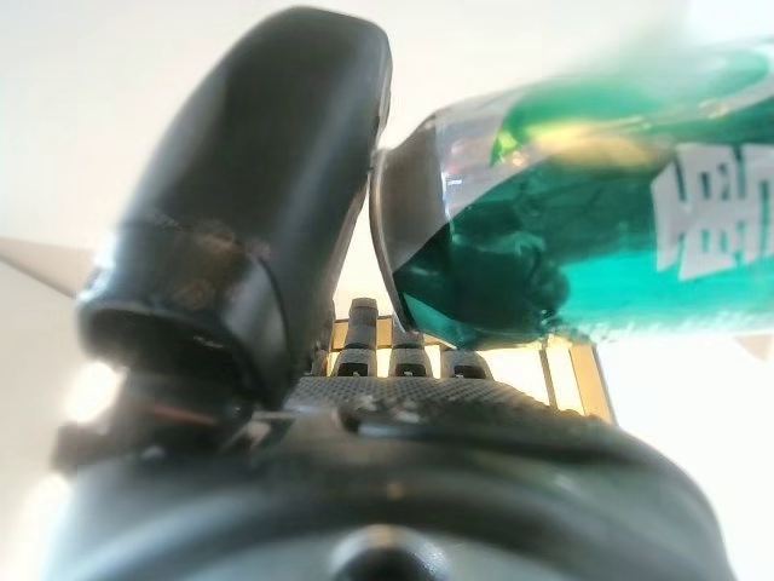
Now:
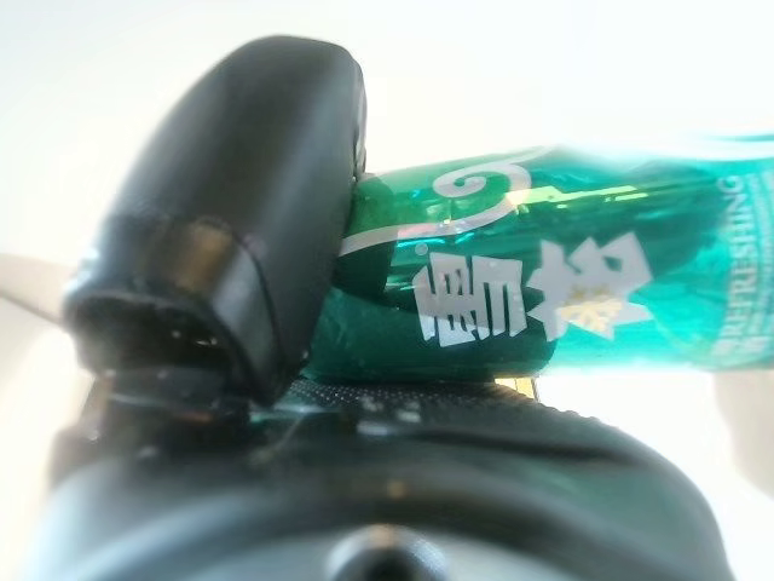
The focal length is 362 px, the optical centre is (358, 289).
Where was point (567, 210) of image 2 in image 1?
moved
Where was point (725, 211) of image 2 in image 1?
out of view
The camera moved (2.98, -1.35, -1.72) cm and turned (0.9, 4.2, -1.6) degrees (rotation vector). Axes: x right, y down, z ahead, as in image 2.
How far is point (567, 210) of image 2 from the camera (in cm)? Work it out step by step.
In image 1: it moved, so can't triangulate
Estimated depth: about 7.6 cm
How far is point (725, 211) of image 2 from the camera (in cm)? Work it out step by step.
In image 1: out of view, so can't triangulate
Estimated depth: about 7.2 cm
